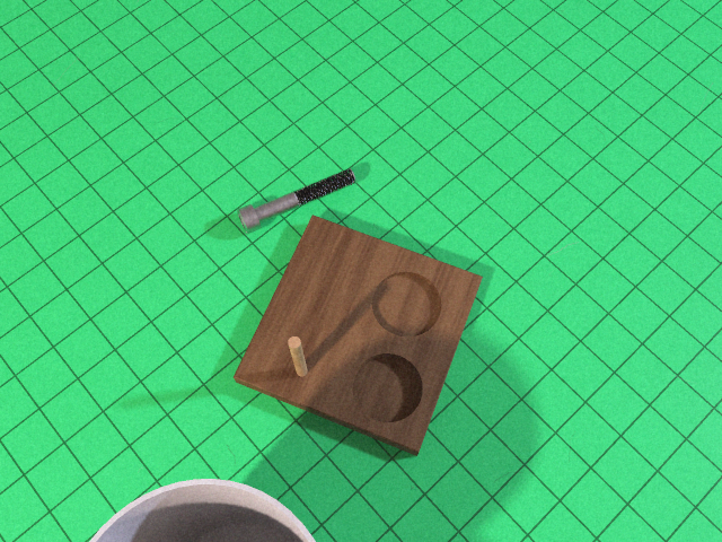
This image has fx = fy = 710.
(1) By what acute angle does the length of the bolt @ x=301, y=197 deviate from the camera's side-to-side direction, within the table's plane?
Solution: 26°
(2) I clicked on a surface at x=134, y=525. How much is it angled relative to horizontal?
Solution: 89°
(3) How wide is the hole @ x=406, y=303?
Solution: 0.030 metres
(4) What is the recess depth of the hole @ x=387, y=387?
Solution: 0.006 metres
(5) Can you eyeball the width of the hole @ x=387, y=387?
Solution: 0.029 metres
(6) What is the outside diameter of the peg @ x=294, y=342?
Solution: 0.005 metres
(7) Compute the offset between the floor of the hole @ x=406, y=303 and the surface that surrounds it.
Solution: 0.003 metres
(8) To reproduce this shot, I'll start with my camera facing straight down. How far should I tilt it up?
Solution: 24°
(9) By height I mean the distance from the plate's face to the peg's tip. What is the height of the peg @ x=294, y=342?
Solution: 0.039 metres
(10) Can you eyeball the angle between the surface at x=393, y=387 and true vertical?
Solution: 90°
